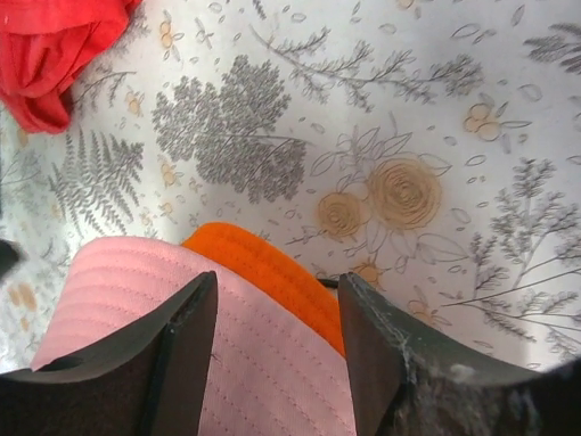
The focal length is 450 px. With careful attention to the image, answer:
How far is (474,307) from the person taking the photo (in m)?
0.23

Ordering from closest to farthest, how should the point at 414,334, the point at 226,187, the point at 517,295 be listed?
the point at 414,334 → the point at 517,295 → the point at 226,187

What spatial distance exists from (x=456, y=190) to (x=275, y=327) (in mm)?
122

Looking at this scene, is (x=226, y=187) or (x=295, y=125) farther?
(x=226, y=187)

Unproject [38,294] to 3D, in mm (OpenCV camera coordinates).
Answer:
(-298, 90, 514)

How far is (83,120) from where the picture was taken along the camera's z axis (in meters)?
0.37

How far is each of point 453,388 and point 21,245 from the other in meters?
0.56

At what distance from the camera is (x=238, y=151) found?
11.33 inches

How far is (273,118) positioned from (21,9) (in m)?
0.21

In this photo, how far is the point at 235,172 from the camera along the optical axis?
0.965 ft

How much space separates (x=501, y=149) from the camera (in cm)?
20.3

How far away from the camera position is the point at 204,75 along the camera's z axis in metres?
0.29

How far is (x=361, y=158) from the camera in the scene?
24.2 centimetres

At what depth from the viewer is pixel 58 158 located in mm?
410

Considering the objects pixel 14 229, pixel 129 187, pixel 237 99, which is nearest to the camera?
pixel 237 99

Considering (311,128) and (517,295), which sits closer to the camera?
(517,295)

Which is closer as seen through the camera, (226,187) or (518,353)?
(518,353)

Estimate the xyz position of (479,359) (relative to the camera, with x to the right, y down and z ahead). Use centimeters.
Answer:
(3.3, 2.5, 7.9)

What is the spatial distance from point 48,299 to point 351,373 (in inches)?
18.96

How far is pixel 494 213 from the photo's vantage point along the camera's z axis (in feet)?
0.69

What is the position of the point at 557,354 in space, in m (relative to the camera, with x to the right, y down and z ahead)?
(0.127, 0.065, 0.213)

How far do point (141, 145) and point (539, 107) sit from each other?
0.27 metres
